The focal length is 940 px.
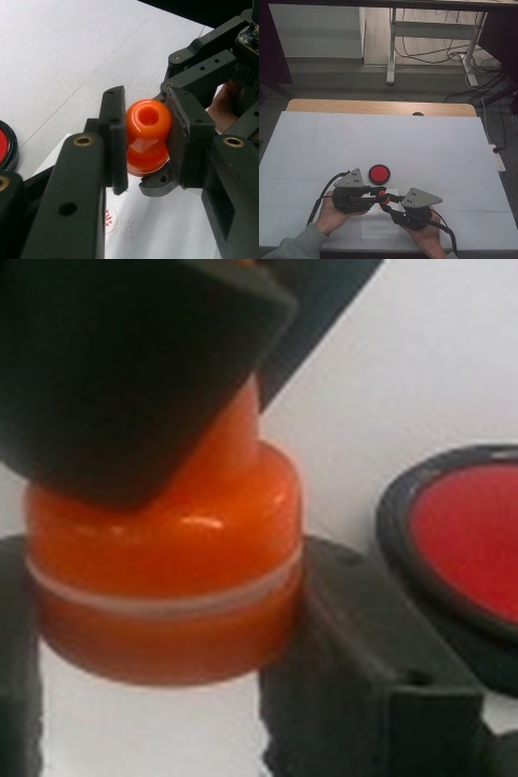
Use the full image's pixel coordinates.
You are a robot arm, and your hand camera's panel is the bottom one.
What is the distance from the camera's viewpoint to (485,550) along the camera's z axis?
0.675 ft

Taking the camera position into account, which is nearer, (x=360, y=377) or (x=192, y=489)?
(x=192, y=489)

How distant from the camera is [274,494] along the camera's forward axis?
8.6 cm

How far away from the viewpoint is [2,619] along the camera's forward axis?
0.075 metres

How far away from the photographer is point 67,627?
0.249ft

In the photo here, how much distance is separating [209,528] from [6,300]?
27 mm

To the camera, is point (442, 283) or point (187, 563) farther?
point (442, 283)

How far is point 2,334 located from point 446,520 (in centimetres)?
15.7

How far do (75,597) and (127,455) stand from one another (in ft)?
0.040

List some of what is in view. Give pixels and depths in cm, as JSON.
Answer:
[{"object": "stamp", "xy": [166, 567], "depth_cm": 8.2}]

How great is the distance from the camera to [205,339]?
2.61 inches

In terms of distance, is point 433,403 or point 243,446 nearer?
point 243,446

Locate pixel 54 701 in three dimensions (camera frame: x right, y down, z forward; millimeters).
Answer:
(-39, 35, 174)

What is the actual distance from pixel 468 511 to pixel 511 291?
13.6 cm

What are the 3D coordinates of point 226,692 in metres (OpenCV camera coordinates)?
(-0.007, 0.034, 0.182)

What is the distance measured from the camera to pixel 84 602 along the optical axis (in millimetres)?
74

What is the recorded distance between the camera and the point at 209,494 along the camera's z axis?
3.23 inches

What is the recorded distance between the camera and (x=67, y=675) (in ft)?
0.589
